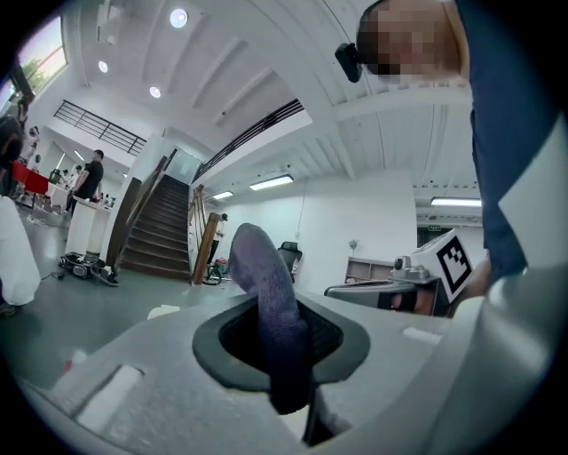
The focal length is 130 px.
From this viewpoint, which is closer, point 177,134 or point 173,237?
point 173,237

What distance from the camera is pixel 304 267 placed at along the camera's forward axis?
88.59 inches

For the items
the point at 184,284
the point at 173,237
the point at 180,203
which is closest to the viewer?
the point at 184,284

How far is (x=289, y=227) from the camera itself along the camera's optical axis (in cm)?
273.1

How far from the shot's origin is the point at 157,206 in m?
2.647

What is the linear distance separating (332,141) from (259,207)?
2.394 meters

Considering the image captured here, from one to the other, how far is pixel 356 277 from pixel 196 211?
379.1cm

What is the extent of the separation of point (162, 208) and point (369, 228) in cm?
448.9

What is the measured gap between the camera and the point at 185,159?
5.734 meters

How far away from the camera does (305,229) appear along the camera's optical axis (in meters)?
2.485

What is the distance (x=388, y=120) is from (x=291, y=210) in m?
2.261

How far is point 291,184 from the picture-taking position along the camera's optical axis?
309.6cm

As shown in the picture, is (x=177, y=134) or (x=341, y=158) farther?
(x=177, y=134)

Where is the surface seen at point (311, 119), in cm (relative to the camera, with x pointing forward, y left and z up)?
(128.3, -35.6, 121.4)

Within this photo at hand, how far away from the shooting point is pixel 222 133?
5.575 meters

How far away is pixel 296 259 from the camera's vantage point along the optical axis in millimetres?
2058

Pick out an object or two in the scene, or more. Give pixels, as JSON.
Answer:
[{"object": "cloth", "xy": [264, 285]}]

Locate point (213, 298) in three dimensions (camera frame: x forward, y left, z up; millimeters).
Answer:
(1690, 982, -1063)
